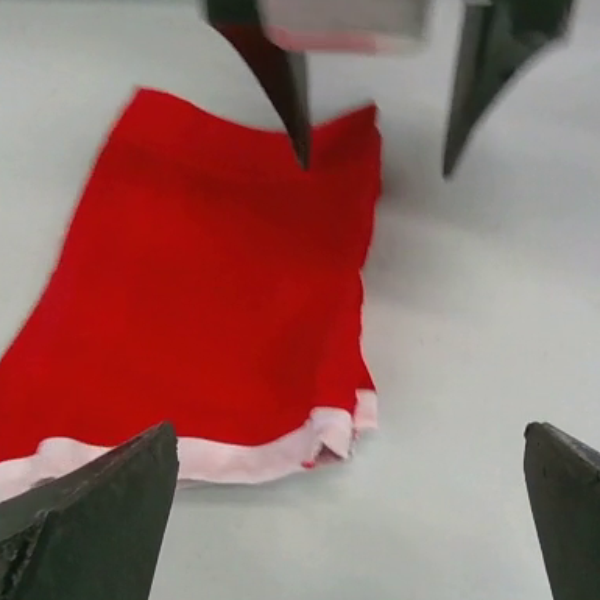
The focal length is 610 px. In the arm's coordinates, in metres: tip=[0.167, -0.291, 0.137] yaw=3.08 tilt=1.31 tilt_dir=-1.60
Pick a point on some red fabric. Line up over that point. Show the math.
Red fabric: at (200, 306)
Going straight down, the gripper lands at: (389, 530)
Error right in the image ≈ -0.093 m
Error up in the image ≈ 0.112 m
Image right, in the arm's axes = (cos(yaw), sin(yaw)) = (cos(3.08), sin(3.08)) = (-0.998, 0.062)
Image up, in the arm's axes = (-sin(yaw), cos(yaw)) = (-0.062, -0.998)
Move = error right * image right + error up * image up = -0.093 * (-0.998, 0.062) + 0.112 * (-0.062, -0.998) = (0.086, -0.118) m
Target = tip + move = (0.167, -0.291) + (0.086, -0.118) = (0.253, -0.409) m
Length of the move = sqrt(0.086^2 + (-0.118)^2) = 0.146 m
Lined up before the move (within 0.02 m)? 0.146 >= 0.02, so no
